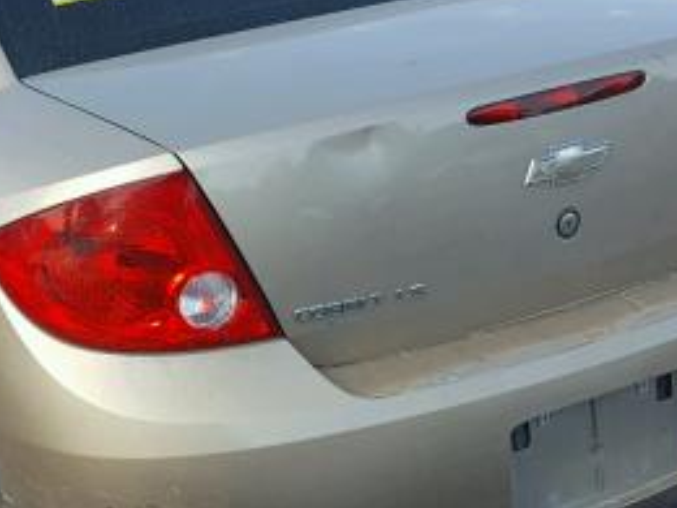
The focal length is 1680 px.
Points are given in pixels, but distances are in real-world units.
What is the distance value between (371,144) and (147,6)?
2.12 feet

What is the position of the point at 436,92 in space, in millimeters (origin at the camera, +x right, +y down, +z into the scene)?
(158, -263, 2762)

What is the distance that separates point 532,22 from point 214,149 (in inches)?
30.7

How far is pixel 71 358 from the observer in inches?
101

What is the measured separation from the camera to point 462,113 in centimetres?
275

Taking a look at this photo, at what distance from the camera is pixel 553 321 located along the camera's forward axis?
2903mm

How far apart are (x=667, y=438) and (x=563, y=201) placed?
1.60ft

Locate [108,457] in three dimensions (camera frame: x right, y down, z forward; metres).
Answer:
(-0.35, 0.31, 2.54)

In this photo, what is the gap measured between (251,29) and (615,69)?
0.66 metres

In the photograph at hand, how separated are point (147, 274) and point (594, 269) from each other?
82cm

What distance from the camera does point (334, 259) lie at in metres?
2.66

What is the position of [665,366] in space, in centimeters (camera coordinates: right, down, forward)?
(56, 19, 293)

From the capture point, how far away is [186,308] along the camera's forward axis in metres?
2.59

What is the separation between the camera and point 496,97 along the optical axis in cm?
278

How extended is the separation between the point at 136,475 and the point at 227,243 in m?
0.38

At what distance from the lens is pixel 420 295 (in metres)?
2.75

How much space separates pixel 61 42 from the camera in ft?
9.71

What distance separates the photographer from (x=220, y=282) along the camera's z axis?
8.51 feet
